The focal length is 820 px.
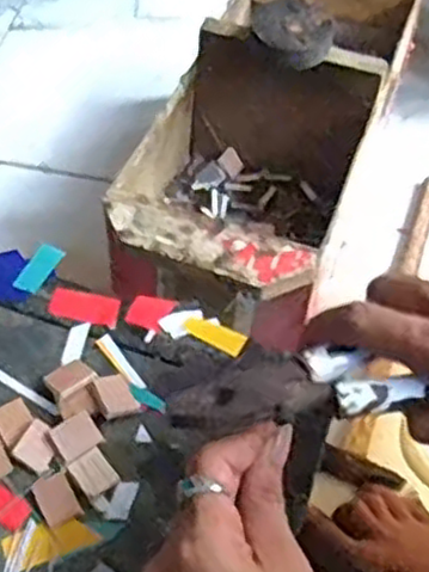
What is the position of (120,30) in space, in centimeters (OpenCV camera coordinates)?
(-11.2, -30.6, 96.4)

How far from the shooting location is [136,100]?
0.89 m

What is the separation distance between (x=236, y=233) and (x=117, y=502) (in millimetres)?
220

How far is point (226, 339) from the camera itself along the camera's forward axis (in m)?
0.50

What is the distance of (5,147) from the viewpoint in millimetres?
860

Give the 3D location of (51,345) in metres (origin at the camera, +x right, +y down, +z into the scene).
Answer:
(-0.097, 0.035, 0.486)

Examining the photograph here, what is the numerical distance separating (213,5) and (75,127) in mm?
237

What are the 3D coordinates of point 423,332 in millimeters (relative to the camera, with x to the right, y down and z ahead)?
(88, 19, 367)

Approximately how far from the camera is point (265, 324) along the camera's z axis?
65.7 centimetres

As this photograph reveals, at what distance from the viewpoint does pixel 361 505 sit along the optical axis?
62.5 cm

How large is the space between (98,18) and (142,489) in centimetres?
70.1

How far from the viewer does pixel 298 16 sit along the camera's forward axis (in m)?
0.64

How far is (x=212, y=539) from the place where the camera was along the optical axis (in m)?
0.35

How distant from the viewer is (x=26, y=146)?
860 millimetres

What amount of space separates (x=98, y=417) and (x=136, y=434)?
0.075ft

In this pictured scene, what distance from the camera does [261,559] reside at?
0.37m

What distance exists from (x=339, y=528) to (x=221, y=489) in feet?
0.89
